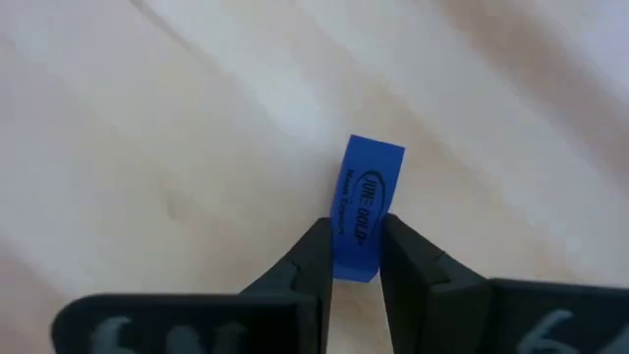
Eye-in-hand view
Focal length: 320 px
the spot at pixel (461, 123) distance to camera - 136 mm
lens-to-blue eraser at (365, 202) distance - 105 mm
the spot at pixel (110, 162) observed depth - 110 mm
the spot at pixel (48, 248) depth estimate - 103 mm
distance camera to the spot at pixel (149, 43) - 118 mm
